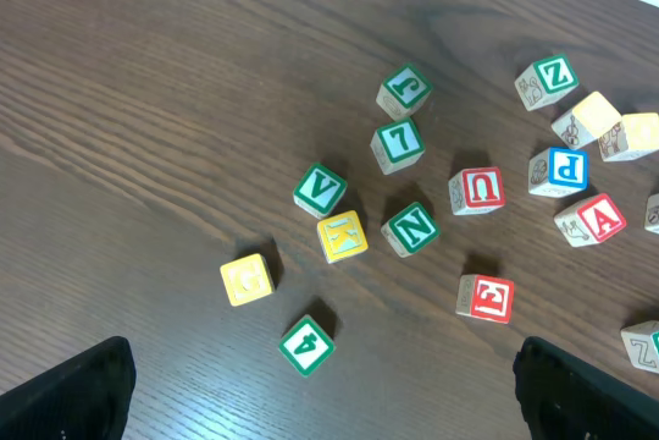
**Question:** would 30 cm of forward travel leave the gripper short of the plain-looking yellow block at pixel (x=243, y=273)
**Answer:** no

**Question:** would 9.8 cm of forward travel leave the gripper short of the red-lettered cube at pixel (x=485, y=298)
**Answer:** yes

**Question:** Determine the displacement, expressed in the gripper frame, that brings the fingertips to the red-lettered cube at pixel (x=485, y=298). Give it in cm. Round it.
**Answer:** right by 12, down by 10 and forward by 16

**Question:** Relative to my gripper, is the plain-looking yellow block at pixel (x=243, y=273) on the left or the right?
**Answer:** left

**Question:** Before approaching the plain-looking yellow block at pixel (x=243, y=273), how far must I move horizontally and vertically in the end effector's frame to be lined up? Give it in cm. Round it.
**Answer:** left by 5 and down by 9

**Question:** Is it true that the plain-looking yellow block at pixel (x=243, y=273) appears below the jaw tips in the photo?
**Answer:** no

